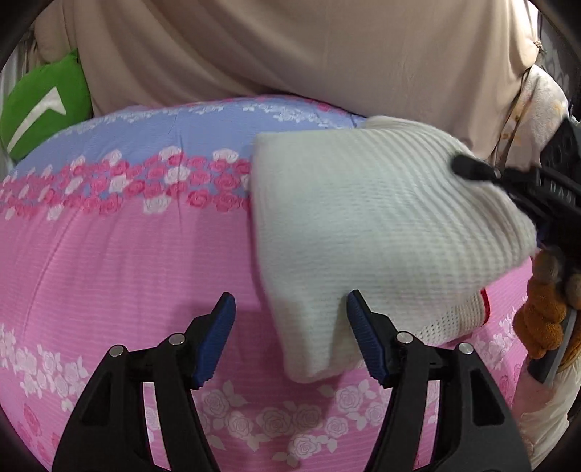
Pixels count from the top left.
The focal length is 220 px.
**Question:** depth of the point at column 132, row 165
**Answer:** About 25.6 cm.

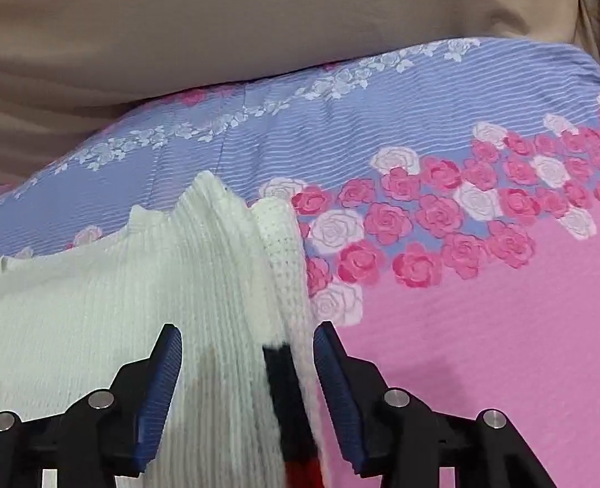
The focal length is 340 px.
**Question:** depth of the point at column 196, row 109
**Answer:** About 40.1 cm.

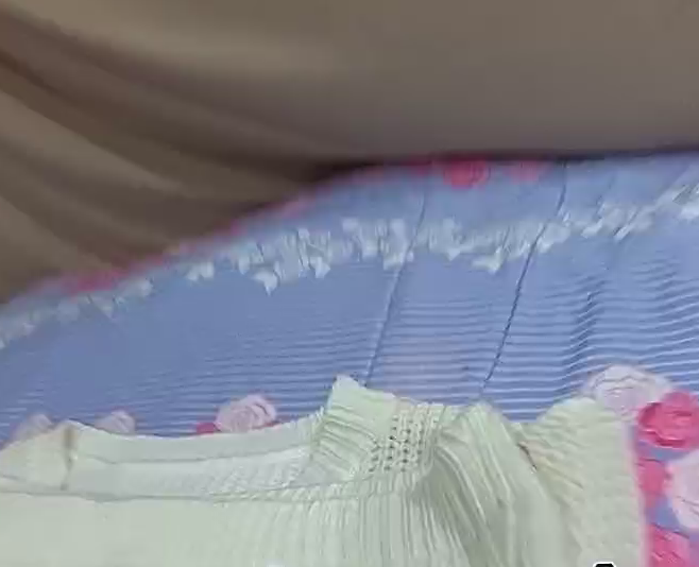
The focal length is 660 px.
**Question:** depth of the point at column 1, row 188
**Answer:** About 64.6 cm.

